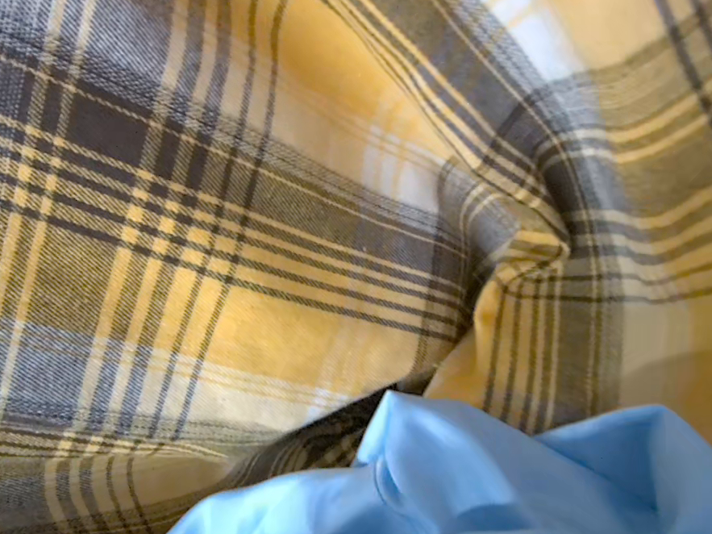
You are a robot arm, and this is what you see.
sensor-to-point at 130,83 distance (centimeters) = 19.2
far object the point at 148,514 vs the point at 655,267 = point at 148,514
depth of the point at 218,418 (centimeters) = 24.0
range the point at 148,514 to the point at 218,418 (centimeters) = 9.3
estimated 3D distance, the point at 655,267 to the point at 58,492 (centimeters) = 29.5
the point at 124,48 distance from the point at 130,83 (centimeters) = 1.0
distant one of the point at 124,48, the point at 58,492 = point at 58,492
